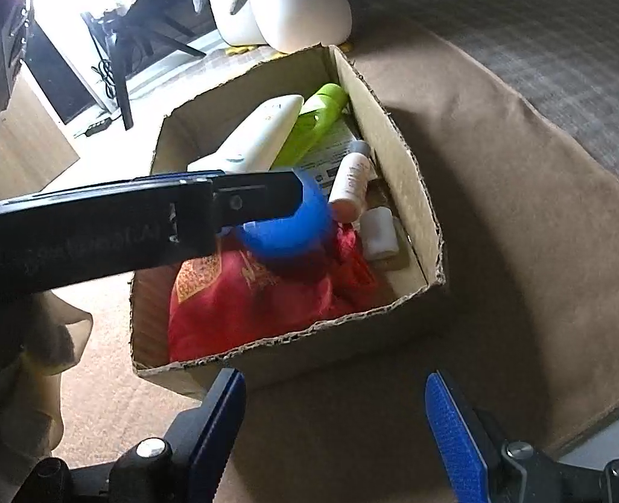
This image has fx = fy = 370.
From the camera, how far is pixel (361, 234) (mm)? No need to be exact. Leave out the unit.
224
How much distance separates the camera from pixel (592, 435) (mm)? No need to be exact. Leave out the unit.
137
Which is closer to where the photo was taken from, pixel (292, 240) or pixel (367, 227)?
pixel (292, 240)
Depth estimate for pixel (395, 173), please. (in mm) No need to be exact. Leave out the unit.
228
Tell me the distance from the viewpoint to pixel (291, 443). (in mm) No need to be exact. Leave out the unit.
191
please estimate depth for pixel (598, 103)
(in mm) No need to be exact. Leave out the unit.
258
How far is it from pixel (395, 173) over to pixel (598, 103) (mm)? No need to be exact. Leave out the unit.
243
What's the 3D distance pixel (592, 435) to pixel (291, 443) (mm)? No need to be exact. Leave out the unit.
170
